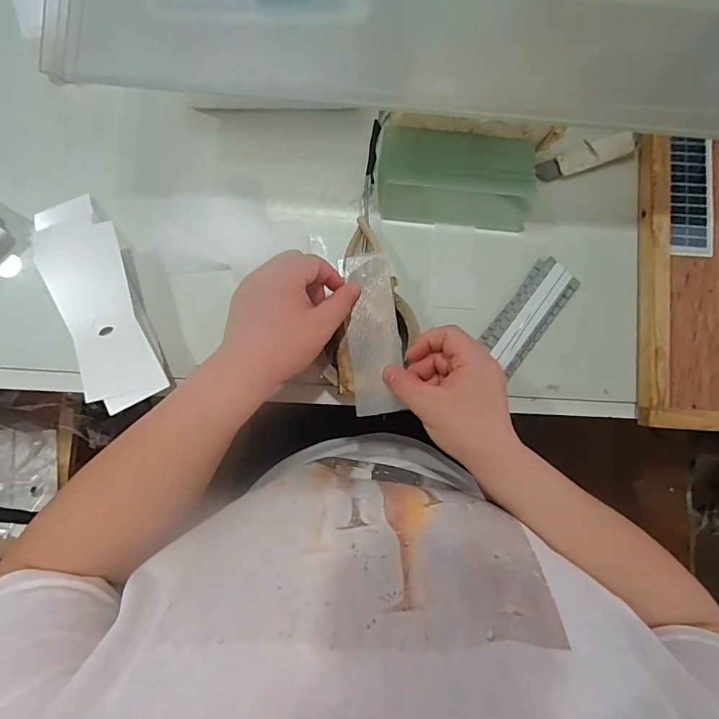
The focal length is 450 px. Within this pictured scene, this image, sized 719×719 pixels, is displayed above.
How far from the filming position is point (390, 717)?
201mm

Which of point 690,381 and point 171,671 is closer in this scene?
point 171,671

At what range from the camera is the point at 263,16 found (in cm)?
33.2

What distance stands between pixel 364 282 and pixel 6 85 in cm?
38.9

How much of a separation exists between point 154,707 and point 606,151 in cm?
54.5

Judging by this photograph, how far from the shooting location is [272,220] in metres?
0.421

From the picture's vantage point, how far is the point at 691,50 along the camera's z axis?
0.360 meters

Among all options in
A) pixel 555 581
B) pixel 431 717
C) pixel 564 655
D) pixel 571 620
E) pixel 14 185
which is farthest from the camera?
pixel 14 185

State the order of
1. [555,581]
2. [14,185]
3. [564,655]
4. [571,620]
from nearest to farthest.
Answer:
[564,655] → [571,620] → [555,581] → [14,185]

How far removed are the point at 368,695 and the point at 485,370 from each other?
0.208 meters

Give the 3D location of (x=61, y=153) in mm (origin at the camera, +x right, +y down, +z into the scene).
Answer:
(-279, -192, 420)

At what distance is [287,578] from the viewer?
0.816ft

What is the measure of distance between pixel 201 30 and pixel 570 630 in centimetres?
45.7

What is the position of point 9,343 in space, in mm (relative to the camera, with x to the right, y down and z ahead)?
(-316, -15, 405)

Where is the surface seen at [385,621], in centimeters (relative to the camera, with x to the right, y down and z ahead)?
(1.4, 14.1, 24.2)

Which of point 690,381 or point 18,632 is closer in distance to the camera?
point 18,632

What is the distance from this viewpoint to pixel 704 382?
0.435 meters

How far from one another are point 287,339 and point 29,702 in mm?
233

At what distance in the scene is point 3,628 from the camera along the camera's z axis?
9.74 inches

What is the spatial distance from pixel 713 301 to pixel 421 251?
0.954ft

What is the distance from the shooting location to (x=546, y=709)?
20.0 cm

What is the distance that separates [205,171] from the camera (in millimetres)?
416
